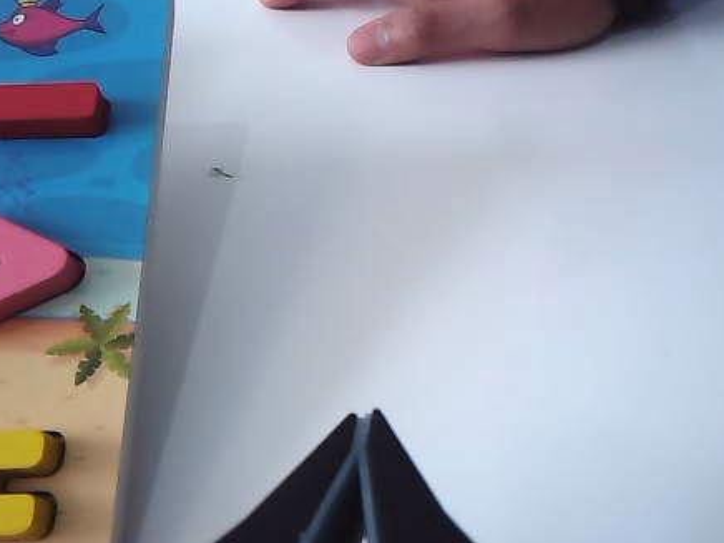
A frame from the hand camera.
**Depth ordering question: pixel (606, 470) in front of pixel (261, 77) relative to the camera? True or false?**
true

**Identify whichever of pixel (40, 60) and pixel (678, 439) lies farther from the camera.**
Pixel (40, 60) is the more distant one.

**Is the separation between pixel (402, 27) and the camera under 13 centimetres? True or false?**
false

**Pixel (354, 374) and pixel (701, 236): which one is nearer to the camera?**
Pixel (354, 374) is in front.

**If I drew a straight line from pixel (261, 77) to pixel (40, 60), how long would it be?**
Estimated: 11.8 centimetres.

